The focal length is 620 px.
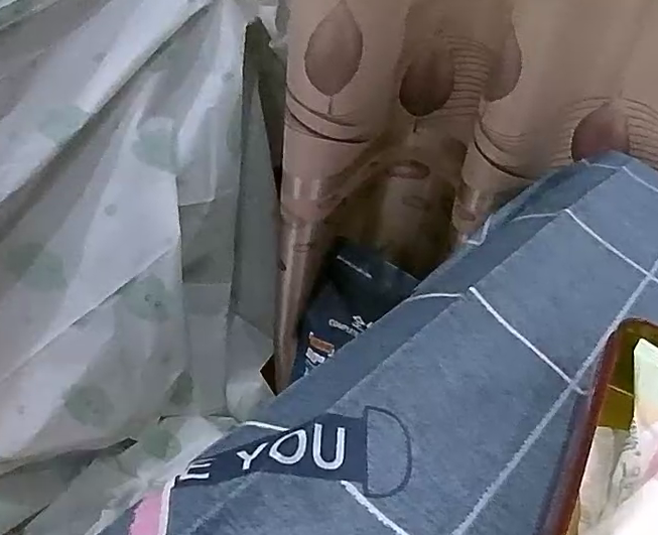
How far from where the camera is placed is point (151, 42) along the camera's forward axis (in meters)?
0.544

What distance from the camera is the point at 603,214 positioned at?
0.411m

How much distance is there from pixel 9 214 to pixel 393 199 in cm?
41.5

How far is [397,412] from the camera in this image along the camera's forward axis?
265 mm

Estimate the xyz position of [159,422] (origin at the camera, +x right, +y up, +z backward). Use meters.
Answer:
(-0.205, -0.182, -0.707)

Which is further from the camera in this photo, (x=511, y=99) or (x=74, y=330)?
(x=74, y=330)

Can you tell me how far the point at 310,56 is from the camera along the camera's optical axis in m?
0.515

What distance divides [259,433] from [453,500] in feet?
0.291

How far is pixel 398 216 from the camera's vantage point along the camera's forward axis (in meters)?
0.724

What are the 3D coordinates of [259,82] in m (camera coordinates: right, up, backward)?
(-0.071, 0.198, -0.631)

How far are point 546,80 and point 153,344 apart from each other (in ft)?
1.496

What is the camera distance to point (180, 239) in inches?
23.67

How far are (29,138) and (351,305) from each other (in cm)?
40.4

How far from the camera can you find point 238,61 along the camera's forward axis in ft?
1.952

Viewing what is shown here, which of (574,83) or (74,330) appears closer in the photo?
(574,83)

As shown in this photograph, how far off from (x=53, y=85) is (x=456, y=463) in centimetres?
47.3

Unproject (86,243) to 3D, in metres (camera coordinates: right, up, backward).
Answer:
(-0.234, 0.030, -0.571)

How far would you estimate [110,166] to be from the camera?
1.846ft

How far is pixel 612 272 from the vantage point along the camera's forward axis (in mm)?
365

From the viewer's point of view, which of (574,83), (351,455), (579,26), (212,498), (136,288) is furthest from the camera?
(136,288)

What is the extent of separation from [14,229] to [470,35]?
18.77 inches

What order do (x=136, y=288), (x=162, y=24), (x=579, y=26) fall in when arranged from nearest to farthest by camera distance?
(x=579, y=26), (x=162, y=24), (x=136, y=288)

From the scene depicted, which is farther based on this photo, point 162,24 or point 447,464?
point 162,24
